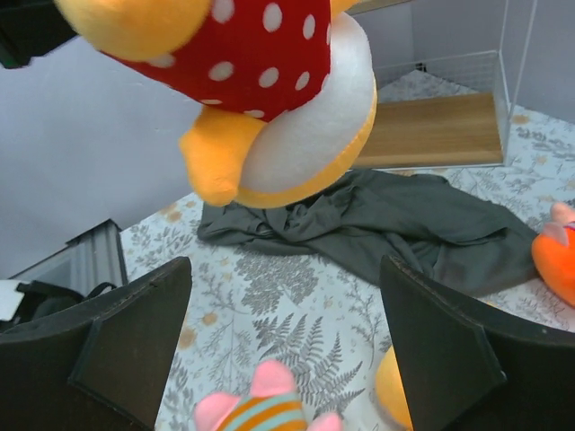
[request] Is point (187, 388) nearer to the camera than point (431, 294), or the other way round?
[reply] point (431, 294)
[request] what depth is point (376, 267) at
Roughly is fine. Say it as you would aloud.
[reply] forty-four centimetres
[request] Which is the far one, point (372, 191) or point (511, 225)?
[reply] point (372, 191)
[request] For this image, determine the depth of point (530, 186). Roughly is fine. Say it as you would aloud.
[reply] forty-seven centimetres
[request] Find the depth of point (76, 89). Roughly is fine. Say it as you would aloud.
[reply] fifty-five centimetres
